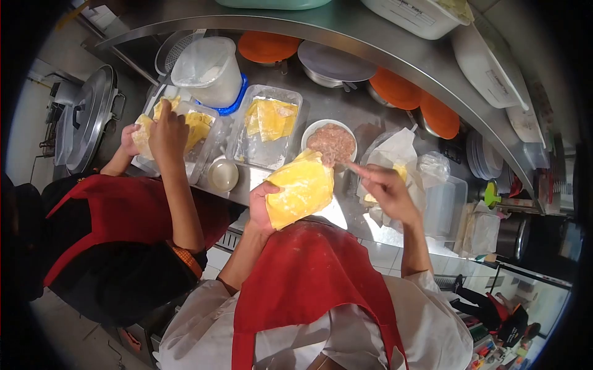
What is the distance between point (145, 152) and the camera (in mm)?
354

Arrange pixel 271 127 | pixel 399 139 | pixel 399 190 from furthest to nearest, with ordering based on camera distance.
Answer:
1. pixel 271 127
2. pixel 399 139
3. pixel 399 190

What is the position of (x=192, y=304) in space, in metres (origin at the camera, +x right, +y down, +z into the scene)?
(-0.176, 0.196, 0.236)

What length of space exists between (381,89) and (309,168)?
1.134 ft

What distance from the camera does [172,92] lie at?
505 millimetres

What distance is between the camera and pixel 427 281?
0.282 metres

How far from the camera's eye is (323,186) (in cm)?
35.4

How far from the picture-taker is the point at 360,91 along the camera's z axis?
0.615 metres

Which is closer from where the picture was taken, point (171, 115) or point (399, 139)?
point (171, 115)

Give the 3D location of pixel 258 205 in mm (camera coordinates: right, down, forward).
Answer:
(-72, 33, 339)

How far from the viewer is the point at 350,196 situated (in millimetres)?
557

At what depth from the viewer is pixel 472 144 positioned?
20.67 inches

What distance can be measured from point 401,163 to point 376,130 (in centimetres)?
14.5

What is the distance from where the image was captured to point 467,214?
0.539m

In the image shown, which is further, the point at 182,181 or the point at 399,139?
the point at 399,139

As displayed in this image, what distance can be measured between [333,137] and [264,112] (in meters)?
0.220

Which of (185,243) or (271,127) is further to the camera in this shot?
(271,127)

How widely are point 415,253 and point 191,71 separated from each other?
0.687 meters

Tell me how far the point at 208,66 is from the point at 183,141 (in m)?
0.297

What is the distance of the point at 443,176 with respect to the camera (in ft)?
1.389

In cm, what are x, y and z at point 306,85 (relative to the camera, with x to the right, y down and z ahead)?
(3.0, -36.6, 62.2)

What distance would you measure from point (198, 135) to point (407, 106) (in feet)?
2.110

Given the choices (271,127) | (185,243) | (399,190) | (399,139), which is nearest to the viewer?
(399,190)
